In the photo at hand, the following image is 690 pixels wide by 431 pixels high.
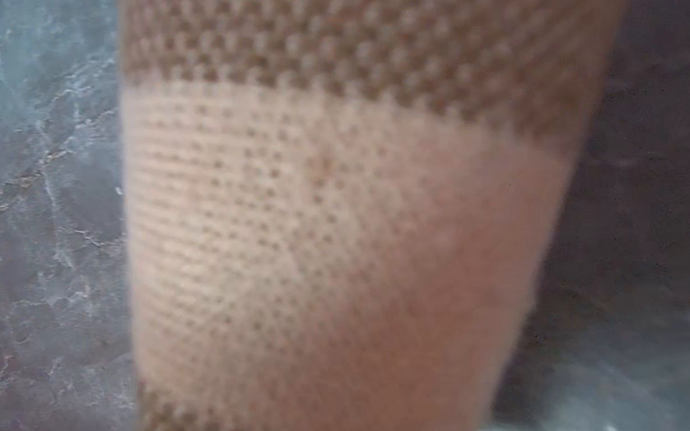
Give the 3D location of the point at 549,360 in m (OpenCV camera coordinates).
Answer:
(0.053, 0.037, 0.107)

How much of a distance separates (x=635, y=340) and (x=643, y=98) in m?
0.053

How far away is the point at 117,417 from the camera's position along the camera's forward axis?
0.162m

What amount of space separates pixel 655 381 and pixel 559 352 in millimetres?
20

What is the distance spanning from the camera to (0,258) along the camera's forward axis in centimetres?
18.3

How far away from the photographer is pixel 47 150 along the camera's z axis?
164mm

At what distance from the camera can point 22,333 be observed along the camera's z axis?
0.182 meters

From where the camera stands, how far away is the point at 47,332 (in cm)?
17.5

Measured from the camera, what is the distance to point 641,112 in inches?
3.93

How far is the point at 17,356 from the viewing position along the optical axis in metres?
0.185

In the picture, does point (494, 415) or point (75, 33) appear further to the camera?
point (75, 33)

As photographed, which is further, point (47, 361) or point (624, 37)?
point (47, 361)

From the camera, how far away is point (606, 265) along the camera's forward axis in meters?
0.103

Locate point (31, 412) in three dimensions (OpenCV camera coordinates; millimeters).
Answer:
(-183, 106, 185)

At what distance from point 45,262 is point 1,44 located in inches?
4.08

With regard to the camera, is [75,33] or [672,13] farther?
[75,33]

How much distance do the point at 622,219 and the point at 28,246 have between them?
0.243 meters
